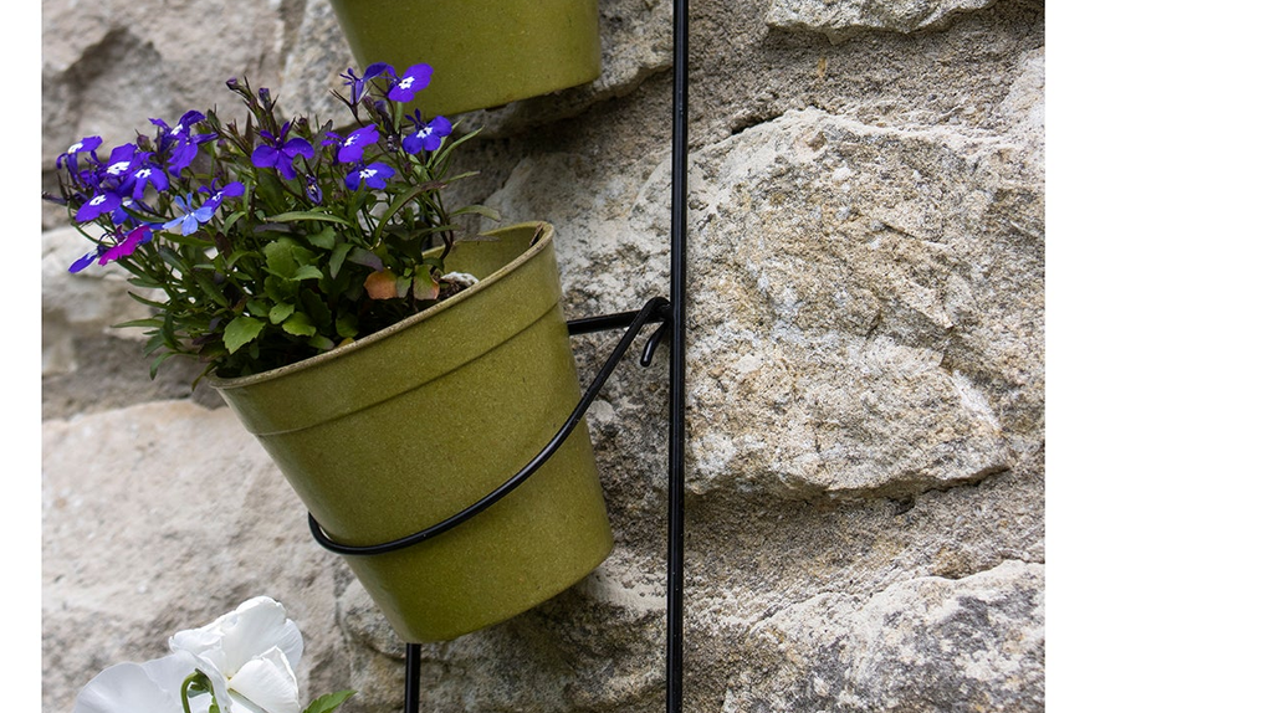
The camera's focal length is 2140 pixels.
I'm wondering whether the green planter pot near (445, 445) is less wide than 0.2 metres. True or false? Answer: True
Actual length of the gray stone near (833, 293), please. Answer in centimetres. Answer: I'd guess 19.4 centimetres.
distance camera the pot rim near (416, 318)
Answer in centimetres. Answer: 69.6 centimetres or so.
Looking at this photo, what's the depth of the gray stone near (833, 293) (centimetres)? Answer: Around 74.1 centimetres.
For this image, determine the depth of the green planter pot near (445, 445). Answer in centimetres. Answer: I'd say 70.8 centimetres.
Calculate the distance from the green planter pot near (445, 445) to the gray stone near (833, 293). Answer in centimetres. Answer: I'd say 14.5 centimetres.
